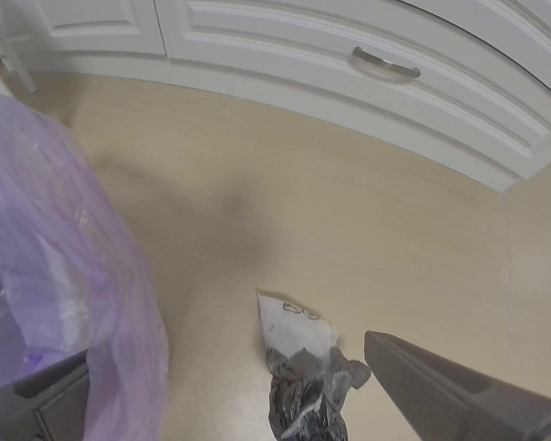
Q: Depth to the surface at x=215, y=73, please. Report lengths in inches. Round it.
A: I'd estimate 17 inches.
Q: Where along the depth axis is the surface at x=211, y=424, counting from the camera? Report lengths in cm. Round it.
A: 26 centimetres or so.
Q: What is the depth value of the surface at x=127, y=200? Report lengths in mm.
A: 368 millimetres, roughly.
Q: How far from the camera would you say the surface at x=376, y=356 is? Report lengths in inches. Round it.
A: Somewhere near 3 inches.
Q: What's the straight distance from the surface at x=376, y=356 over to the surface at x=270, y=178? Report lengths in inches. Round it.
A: Close to 14 inches.
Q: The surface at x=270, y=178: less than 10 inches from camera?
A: No.
